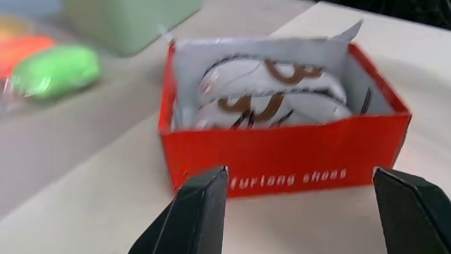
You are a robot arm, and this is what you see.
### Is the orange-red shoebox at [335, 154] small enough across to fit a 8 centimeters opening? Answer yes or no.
No.

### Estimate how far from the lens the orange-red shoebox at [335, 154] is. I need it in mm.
278 millimeters.

